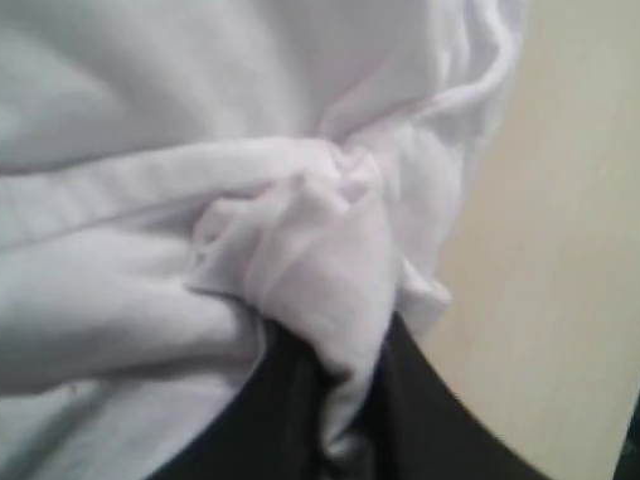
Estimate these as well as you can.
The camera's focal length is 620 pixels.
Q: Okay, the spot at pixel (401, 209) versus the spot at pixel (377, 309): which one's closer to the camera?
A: The spot at pixel (377, 309) is closer.
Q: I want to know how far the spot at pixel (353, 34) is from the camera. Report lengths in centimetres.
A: Maybe 13.4 cm.
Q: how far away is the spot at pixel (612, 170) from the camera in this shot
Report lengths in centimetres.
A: The depth is 18.4 cm.
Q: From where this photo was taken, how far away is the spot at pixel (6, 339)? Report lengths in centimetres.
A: Approximately 10.7 cm.
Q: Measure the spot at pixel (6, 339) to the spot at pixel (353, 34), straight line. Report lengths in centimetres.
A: ~9.0 cm
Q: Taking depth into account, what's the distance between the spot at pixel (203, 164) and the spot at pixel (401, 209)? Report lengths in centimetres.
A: Estimated: 4.7 cm.
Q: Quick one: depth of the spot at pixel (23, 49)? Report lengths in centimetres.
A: Maybe 10.7 cm.
